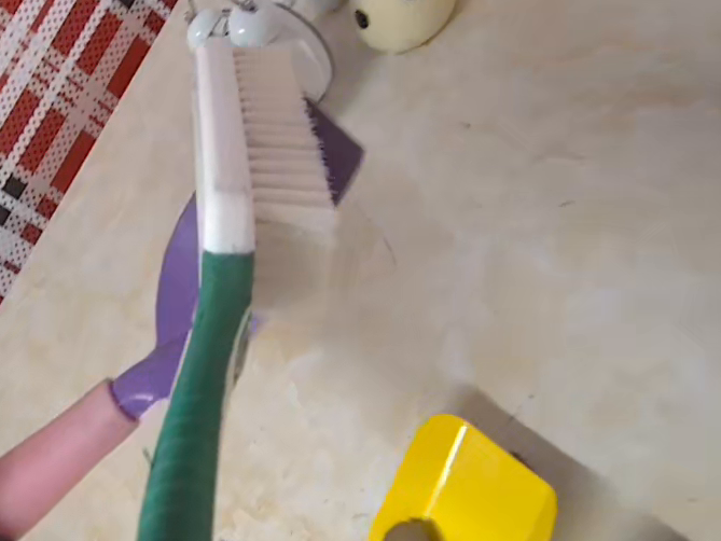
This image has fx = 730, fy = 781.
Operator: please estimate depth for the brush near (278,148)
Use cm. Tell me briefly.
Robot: Looks like 17.6 centimetres.
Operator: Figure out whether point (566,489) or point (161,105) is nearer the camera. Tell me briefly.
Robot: Closer: point (566,489)
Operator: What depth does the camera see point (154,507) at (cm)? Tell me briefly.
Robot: Roughly 9.9 centimetres from the viewpoint.
